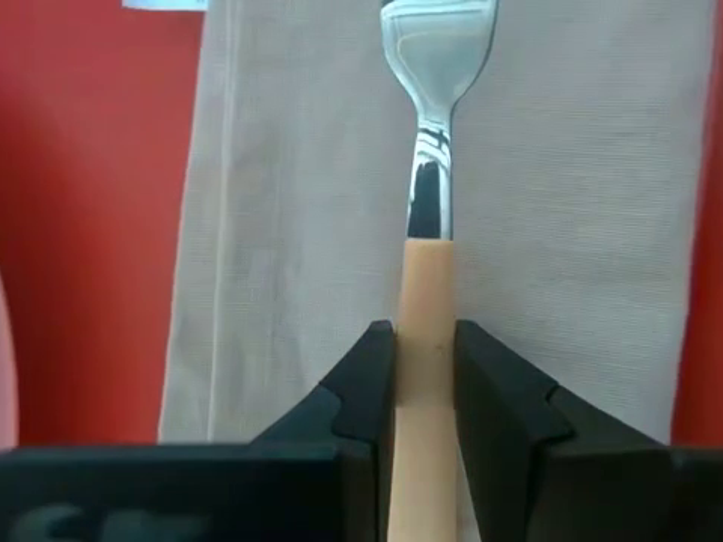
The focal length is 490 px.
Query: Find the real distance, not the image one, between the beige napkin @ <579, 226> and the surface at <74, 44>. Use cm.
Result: 15.0
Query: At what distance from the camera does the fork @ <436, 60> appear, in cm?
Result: 10.3
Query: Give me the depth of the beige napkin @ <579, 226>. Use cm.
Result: 9.8
